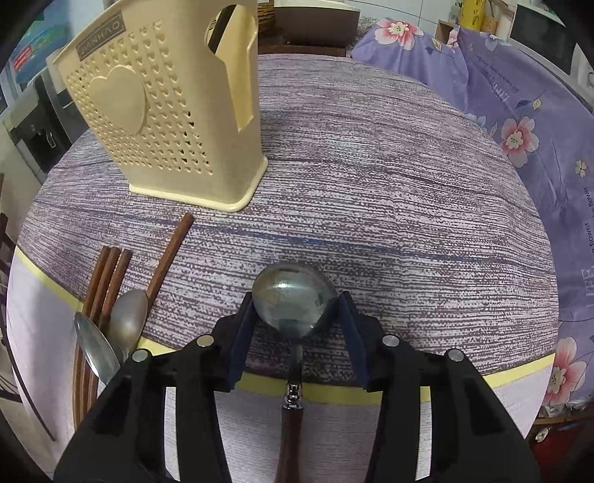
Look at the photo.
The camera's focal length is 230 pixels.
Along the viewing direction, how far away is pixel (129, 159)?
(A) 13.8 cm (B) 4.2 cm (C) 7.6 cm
A
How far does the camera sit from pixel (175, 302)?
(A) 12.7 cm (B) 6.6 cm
A
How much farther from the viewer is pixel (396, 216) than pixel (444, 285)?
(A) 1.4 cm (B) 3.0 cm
B
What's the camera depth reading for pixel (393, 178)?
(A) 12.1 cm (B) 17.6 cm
B
